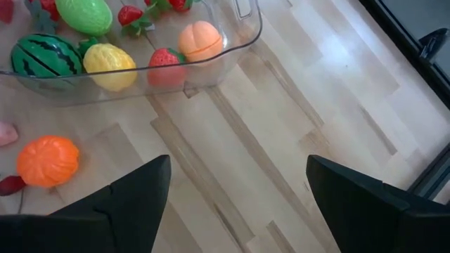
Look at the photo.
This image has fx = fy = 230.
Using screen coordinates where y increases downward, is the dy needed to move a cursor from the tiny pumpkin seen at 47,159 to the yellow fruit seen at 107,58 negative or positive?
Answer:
negative
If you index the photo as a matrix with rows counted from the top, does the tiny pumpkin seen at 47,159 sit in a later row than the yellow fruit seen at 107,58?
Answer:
yes
